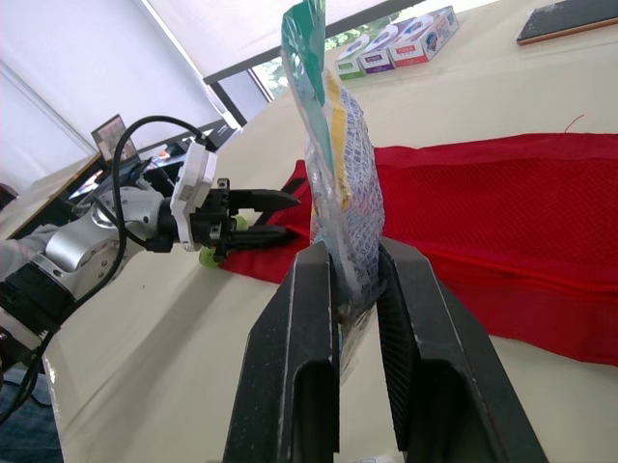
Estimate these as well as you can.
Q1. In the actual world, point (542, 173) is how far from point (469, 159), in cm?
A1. 5.9

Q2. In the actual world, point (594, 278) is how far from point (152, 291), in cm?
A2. 45.5

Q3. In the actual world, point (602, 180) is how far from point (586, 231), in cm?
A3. 4.1

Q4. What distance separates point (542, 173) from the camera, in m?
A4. 0.260

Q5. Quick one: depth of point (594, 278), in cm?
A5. 19.4

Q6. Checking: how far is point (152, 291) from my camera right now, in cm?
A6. 47.8

